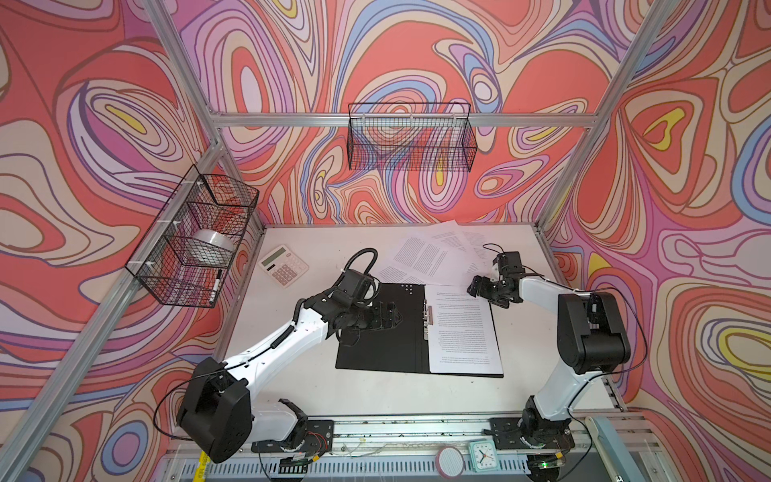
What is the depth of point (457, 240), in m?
1.197
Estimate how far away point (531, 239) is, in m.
1.216
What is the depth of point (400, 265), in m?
1.111
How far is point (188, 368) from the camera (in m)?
0.819
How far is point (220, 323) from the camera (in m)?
0.984
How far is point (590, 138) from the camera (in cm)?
95.9
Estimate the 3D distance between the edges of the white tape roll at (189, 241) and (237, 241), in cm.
10.2
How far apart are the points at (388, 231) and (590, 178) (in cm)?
75.6
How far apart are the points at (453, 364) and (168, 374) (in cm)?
75.8
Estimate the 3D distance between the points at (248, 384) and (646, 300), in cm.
93.6
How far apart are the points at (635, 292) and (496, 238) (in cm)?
50.4
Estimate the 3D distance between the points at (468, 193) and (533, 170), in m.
0.248
